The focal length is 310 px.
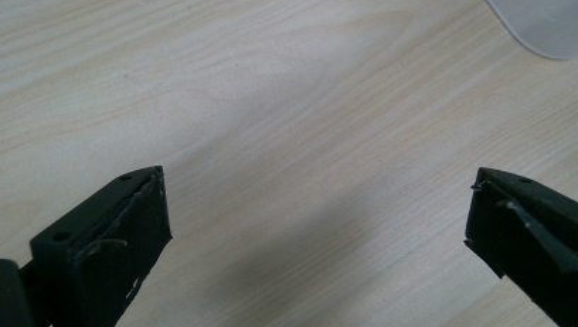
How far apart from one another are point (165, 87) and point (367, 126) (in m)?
0.098

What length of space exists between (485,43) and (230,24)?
0.136m

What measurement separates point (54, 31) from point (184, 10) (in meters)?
0.061

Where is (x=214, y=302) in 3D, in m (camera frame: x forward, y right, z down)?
(0.127, -0.031, 0.057)

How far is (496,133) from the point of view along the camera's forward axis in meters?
0.153

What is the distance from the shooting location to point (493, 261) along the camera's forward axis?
8.0cm

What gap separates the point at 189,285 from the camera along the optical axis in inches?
5.01

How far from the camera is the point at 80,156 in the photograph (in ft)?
0.439

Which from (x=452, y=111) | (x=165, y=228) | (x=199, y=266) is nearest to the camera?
(x=165, y=228)

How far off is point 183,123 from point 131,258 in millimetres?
80

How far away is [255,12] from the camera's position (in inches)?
6.14

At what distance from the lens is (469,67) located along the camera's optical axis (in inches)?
6.29

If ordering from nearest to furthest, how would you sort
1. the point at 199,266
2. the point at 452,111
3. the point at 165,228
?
the point at 165,228
the point at 199,266
the point at 452,111

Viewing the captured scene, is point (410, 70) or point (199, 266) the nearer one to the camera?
point (199, 266)

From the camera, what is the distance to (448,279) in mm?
136

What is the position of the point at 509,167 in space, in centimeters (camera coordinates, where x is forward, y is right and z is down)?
(15.0, 10.8, 0.2)

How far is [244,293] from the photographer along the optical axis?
5.06 inches

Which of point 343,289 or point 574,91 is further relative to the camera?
point 574,91

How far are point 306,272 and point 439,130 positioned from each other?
94 mm

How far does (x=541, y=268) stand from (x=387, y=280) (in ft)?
0.246

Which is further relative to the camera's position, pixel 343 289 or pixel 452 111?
pixel 452 111

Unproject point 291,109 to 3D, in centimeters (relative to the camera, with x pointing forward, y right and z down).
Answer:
(14.7, 0.1, -2.6)

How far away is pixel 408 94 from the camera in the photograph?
153 mm
